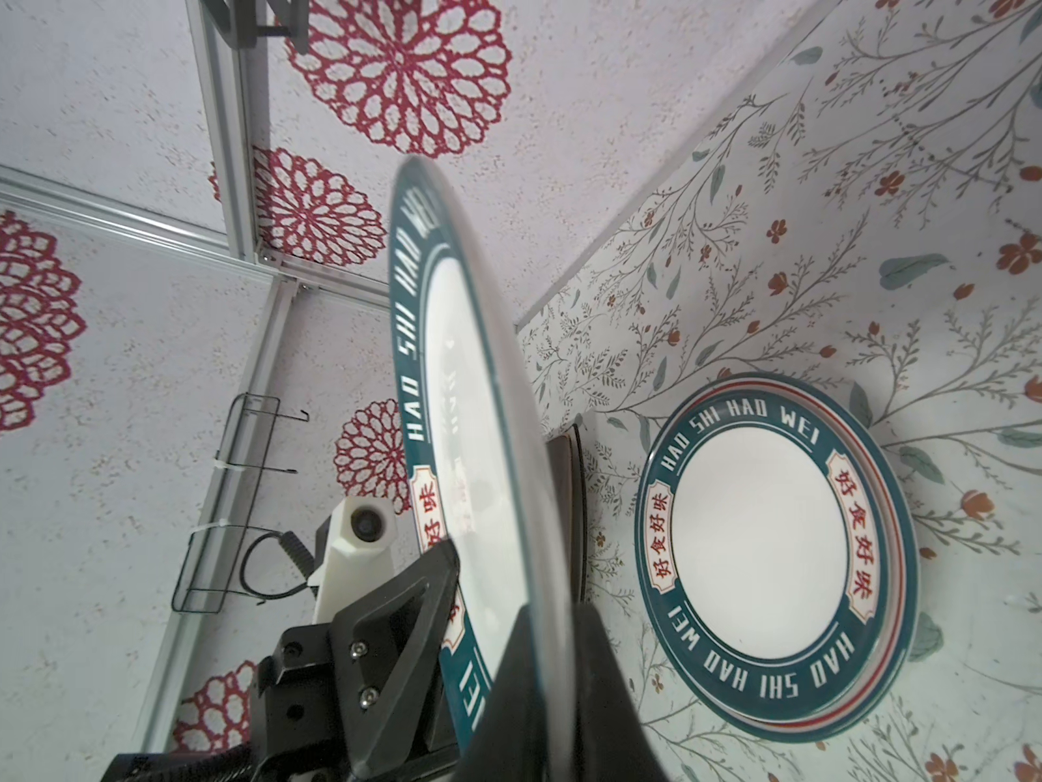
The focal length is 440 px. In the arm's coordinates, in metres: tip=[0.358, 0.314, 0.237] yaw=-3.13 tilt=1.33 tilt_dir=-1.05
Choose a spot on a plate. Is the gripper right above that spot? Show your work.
Plate: at (775, 544)
Spot straight below the gripper: (1017, 641)
Offset right in the image ~ -0.099 m
Offset up in the image ~ 0.055 m
Image right, in the arm's axes = (cos(yaw), sin(yaw)) = (cos(-3.13), sin(-3.13)) = (-1.000, -0.012)
Image up, in the arm's axes = (-sin(yaw), cos(yaw)) = (0.012, -1.000)
Move = offset right * image right + offset up * image up = -0.099 * (-1.000, -0.012) + 0.055 * (0.012, -1.000) = (0.100, -0.054) m
Goal = tip + move = (0.358, 0.314) + (0.100, -0.054) = (0.458, 0.260) m
Distance to move = sqrt(0.100**2 + (-0.054)**2) = 0.114 m
Lined up (within 0.02 m)? 0.114 >= 0.02, so no
